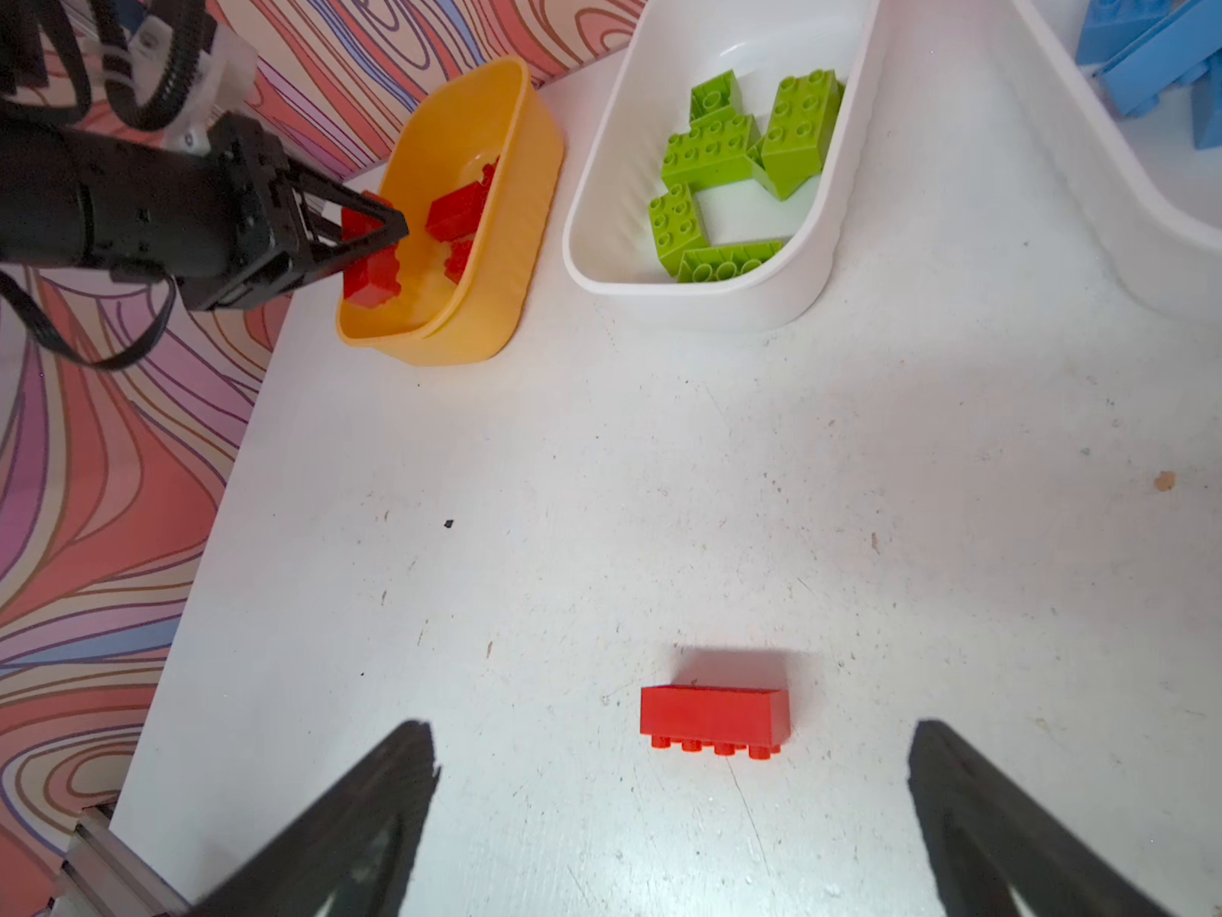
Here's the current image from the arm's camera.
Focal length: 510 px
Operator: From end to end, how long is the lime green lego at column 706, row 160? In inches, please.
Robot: 2.4
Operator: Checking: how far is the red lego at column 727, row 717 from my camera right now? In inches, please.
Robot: 8.8
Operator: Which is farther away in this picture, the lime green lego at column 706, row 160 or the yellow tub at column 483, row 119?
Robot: yellow tub
